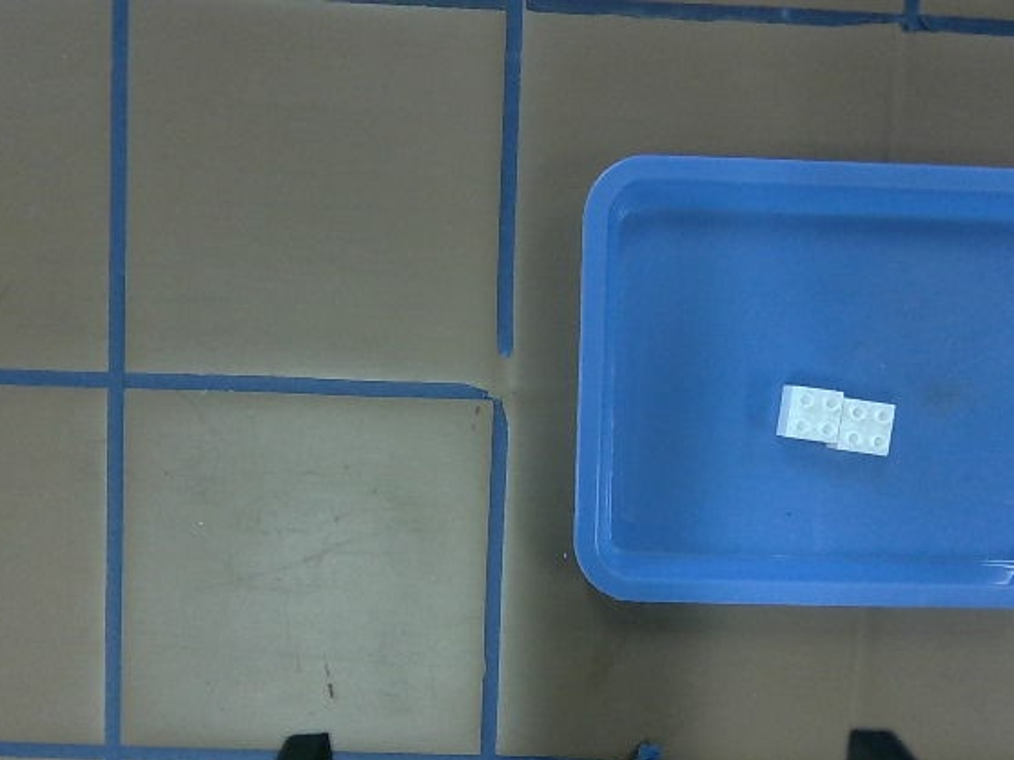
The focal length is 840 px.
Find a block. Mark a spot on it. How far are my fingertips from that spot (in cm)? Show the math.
Where the fingertips would meet: at (594, 740), depth ≈ 16.0 cm
Block: at (808, 412), depth ≈ 51.8 cm
Forward = object depth − fingertip depth = 51.8 − 16.0 = 35.8 cm
Right of the fingertips ≈ 16.0 cm
Down from the fingertips ≈ -7.4 cm
Total distance = √(forward² + right² + down²) = √(35.8² + 16.0² + (-7.4)²) = 39.9 cm
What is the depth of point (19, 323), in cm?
52.6
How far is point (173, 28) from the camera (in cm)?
51.7
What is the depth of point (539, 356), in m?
0.534
